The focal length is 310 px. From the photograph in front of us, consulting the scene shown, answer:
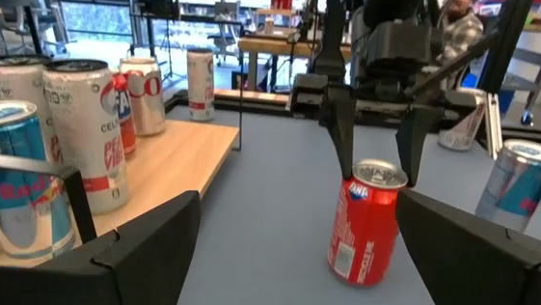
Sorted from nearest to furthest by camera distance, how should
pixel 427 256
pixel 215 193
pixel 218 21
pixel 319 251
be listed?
pixel 427 256
pixel 319 251
pixel 215 193
pixel 218 21

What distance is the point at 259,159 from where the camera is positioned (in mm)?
580

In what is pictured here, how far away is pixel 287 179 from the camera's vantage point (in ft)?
1.726

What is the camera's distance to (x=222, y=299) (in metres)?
0.311

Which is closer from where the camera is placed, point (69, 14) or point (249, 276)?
point (249, 276)

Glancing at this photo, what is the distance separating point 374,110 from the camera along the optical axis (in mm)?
318

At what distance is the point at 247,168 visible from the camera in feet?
1.799

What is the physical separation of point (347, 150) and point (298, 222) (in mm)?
158

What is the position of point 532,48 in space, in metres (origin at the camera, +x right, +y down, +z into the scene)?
(2.863, -1.131, 3.369)

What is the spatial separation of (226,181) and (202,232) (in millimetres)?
120

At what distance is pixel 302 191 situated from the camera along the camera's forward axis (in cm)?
49.6

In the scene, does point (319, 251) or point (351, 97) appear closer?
point (351, 97)

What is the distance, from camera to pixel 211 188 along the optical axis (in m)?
0.487

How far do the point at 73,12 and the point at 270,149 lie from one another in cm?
407.7

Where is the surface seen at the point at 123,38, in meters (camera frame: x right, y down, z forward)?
(-1.765, -1.375, 3.707)

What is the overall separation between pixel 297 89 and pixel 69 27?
14.340ft

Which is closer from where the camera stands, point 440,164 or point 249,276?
point 249,276

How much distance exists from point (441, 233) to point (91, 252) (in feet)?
0.276

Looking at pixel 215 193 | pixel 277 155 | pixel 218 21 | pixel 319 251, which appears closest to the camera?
pixel 319 251

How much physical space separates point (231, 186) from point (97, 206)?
20.3 centimetres

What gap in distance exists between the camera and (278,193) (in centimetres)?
48.7

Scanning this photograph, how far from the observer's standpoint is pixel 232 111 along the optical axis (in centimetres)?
82.3

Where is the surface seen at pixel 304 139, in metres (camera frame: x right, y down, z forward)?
(0.072, -0.028, 0.670)
